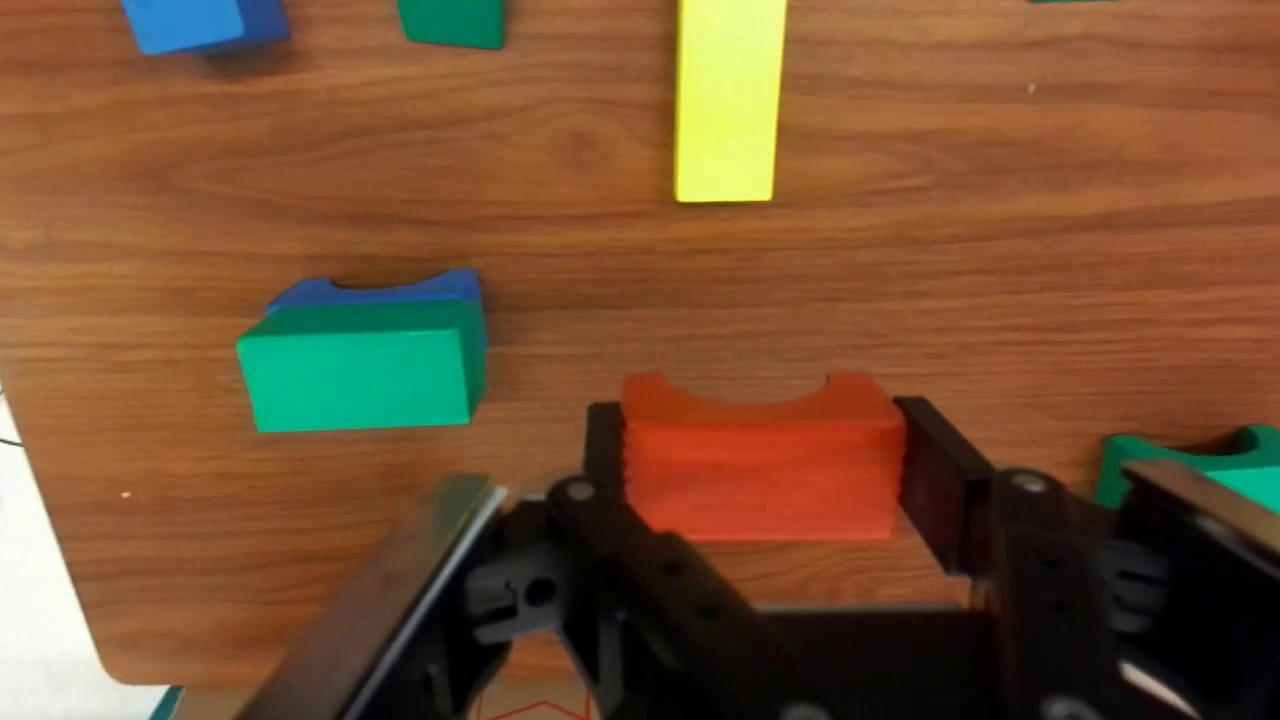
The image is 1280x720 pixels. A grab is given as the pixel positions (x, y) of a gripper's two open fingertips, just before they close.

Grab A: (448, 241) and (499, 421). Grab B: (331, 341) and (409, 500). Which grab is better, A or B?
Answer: A

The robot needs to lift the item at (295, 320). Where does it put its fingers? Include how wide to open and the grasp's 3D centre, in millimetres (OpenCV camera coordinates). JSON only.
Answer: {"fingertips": [[313, 229], [430, 443]], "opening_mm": 76, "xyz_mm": [-82, -6, 228]}

